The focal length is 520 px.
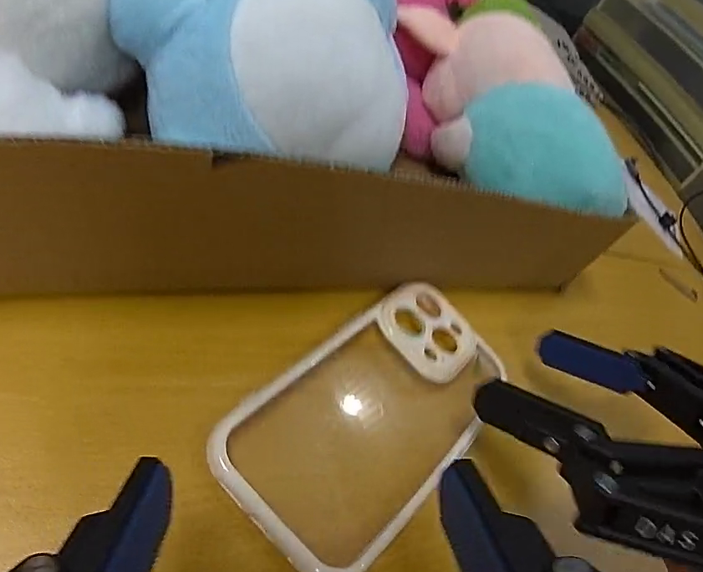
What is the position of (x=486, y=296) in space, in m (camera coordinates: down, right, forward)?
(0.006, 0.081, 0.303)

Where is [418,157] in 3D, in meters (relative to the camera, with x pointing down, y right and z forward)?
(-0.088, 0.046, 0.343)

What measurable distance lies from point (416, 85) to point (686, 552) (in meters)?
0.311

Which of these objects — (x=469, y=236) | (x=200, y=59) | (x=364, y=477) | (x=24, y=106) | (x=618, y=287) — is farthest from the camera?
(x=618, y=287)

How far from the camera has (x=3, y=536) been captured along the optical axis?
12.3cm

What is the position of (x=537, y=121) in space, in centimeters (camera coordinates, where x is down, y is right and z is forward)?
(-9.4, 10.6, 26.8)

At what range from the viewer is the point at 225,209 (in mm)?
163

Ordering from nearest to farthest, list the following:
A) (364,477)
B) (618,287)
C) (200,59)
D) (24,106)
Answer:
1. (24,106)
2. (200,59)
3. (364,477)
4. (618,287)

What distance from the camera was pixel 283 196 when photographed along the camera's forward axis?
167mm

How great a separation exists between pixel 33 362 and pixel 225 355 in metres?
0.078

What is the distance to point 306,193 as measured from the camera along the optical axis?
17.0cm

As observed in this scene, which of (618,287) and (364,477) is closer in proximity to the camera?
(364,477)

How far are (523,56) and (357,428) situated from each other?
0.241m

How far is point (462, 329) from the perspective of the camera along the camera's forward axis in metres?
0.260

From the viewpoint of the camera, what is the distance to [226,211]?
165 mm

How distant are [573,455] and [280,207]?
0.132 m

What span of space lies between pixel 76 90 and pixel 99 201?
71 millimetres

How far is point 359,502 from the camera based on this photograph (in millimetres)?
190

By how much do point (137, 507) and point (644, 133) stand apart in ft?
3.303

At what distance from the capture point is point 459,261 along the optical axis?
25.3 cm

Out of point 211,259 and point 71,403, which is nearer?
point 71,403

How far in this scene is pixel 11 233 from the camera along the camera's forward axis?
0.136 m

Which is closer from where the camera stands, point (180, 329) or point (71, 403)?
point (71, 403)
